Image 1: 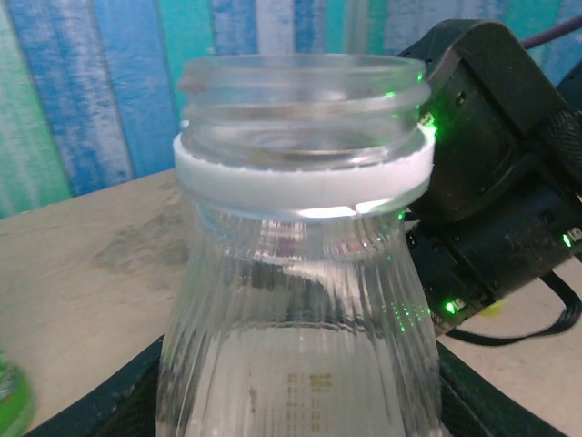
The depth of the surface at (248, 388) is 0.060 m.
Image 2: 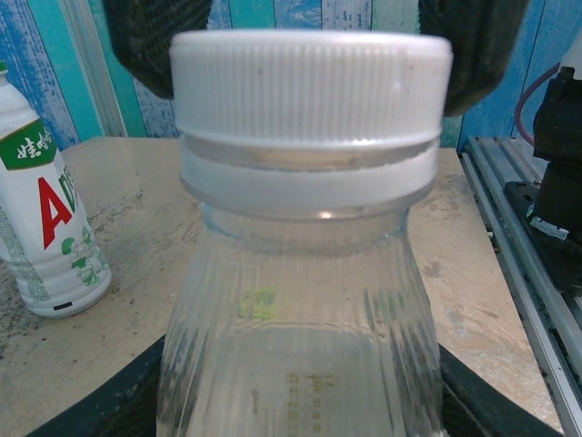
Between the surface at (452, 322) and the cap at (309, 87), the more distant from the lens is the surface at (452, 322).
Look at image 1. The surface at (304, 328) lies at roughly 0.063 m from the camera.
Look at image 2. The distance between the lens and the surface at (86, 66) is 0.714 m.
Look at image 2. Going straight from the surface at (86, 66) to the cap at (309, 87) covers 0.840 m.
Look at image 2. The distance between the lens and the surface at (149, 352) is 0.081 m.
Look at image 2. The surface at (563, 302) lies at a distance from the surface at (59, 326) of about 0.400 m.
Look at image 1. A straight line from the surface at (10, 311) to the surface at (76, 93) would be 0.320 m long.
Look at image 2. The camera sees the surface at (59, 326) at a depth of 0.282 m.
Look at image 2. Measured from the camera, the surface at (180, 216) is 0.428 m away.
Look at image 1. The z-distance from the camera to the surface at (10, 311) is 0.320 m.
